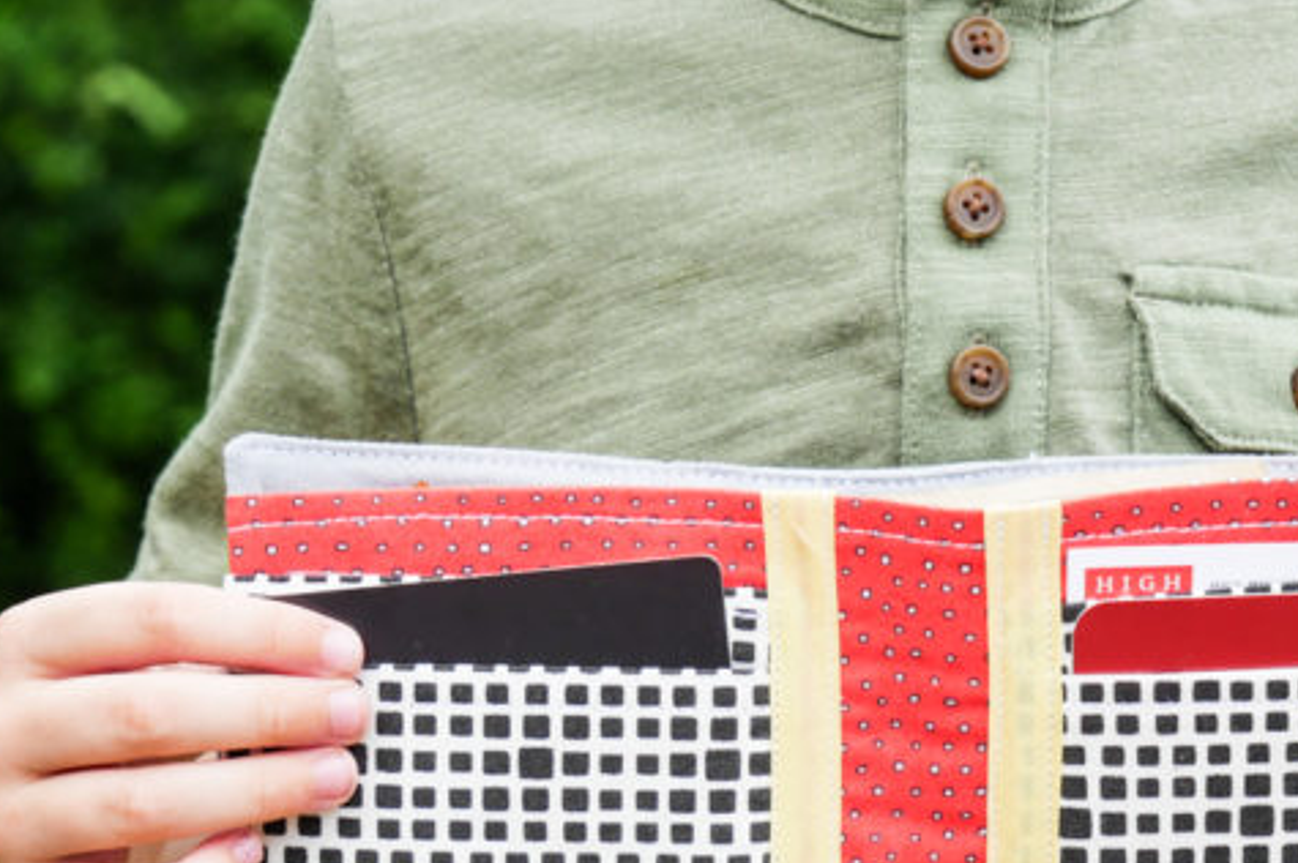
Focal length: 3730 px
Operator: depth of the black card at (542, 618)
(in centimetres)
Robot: 66.1cm.
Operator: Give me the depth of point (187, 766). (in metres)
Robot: 0.655m.
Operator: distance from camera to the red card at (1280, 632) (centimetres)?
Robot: 66.5cm.
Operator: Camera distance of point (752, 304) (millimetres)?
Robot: 740mm.
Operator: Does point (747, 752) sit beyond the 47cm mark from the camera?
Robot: Yes.
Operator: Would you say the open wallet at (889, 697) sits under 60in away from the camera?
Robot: Yes.
